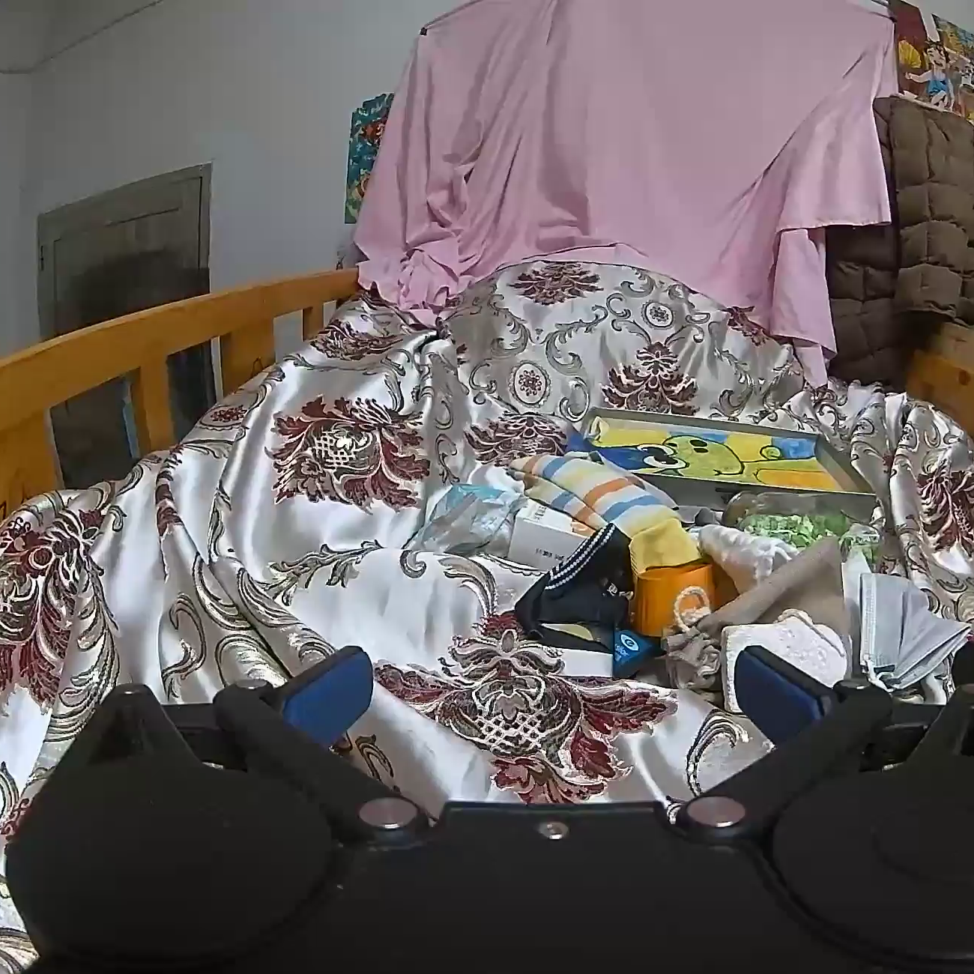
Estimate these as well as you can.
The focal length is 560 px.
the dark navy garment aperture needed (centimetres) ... 6.2
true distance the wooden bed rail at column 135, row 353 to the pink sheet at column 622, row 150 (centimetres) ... 115.6
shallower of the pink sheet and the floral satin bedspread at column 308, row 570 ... floral satin bedspread
